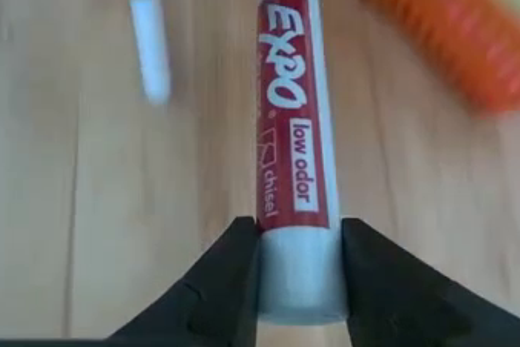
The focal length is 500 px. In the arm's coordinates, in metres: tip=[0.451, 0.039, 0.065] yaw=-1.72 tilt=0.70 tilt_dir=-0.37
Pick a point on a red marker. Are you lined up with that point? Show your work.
Red marker: pixel (289, 102)
Spot straight below the gripper: (299, 234)
Gap right in the picture: about -0.004 m
Gap up in the picture: about 0.027 m
Picture right, in the arm's axes = (cos(yaw), sin(yaw)) = (cos(-1.72), sin(-1.72)) = (-0.149, -0.989)
Picture up, in the arm's axes = (-sin(yaw), cos(yaw)) = (0.989, -0.149)
Move = gap right * picture right + gap up * picture up = -0.004 * (-0.149, -0.989) + 0.027 * (0.989, -0.149) = (0.027, 0.000) m
Goal = tip + move = (0.451, 0.039) + (0.027, 0.000) = (0.478, 0.039) m
Length of the move = sqrt(0.027^2 + 0.000^2) = 0.027 m
Lined up (within 0.02 m)? 0.027 >= 0.02, so no
